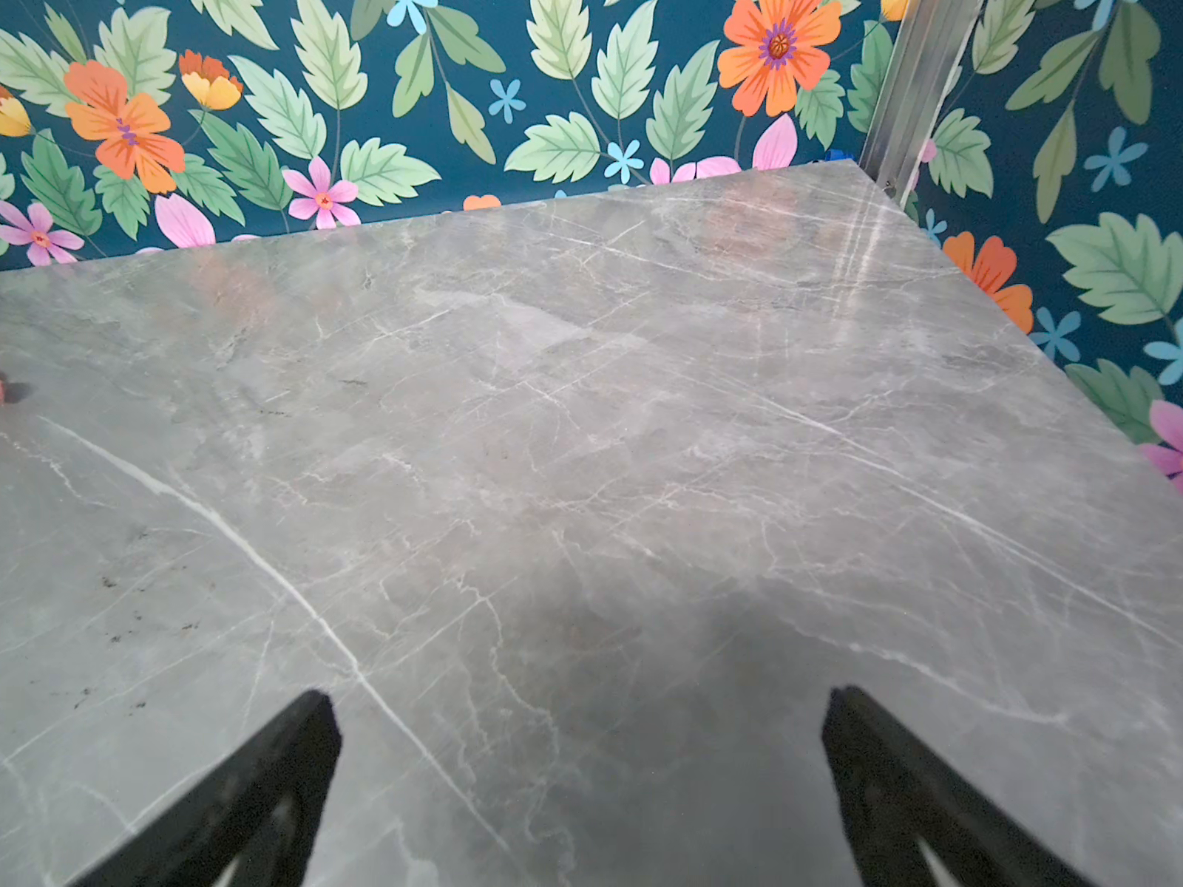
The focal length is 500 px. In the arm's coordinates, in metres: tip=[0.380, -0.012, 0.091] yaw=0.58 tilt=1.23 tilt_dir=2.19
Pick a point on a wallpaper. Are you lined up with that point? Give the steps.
Wallpaper: at (1085, 195)
Spot straight below the gripper: (598, 796)
Gap right in the picture ~ 0.287 m
Gap up in the picture ~ 0.253 m
Picture right, in the arm's axes = (cos(yaw), sin(yaw)) = (cos(0.58), sin(0.58)) = (0.836, 0.548)
Picture up, in the arm's axes = (-sin(yaw), cos(yaw)) = (-0.548, 0.836)
Move = gap right * picture right + gap up * picture up = 0.287 * (0.836, 0.548) + 0.253 * (-0.548, 0.836) = (0.101, 0.369) m
Target = tip + move = (0.380, -0.012) + (0.101, 0.369) = (0.481, 0.357) m
Distance to move = sqrt(0.101**2 + 0.369**2) = 0.383 m
Lined up (within 0.02 m)? 0.383 >= 0.02, so no
